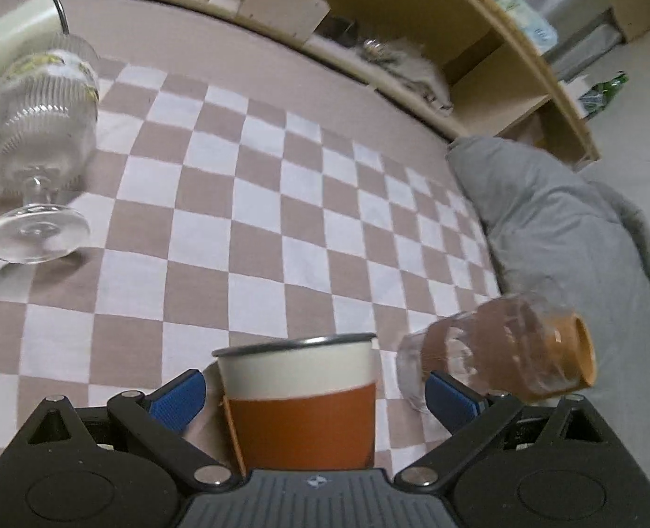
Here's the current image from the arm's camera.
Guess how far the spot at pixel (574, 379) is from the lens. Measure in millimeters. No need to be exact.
roughly 179 millimetres

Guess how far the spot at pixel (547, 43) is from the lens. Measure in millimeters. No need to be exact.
roughly 564 millimetres

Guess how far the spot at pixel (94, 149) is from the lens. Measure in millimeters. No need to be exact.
roughly 192 millimetres

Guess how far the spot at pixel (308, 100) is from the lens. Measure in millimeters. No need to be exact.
roughly 453 millimetres

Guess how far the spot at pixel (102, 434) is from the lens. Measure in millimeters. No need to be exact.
roughly 78 millimetres

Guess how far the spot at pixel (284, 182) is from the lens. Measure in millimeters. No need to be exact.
roughly 278 millimetres

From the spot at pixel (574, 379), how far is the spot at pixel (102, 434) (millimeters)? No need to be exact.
roughly 253 millimetres

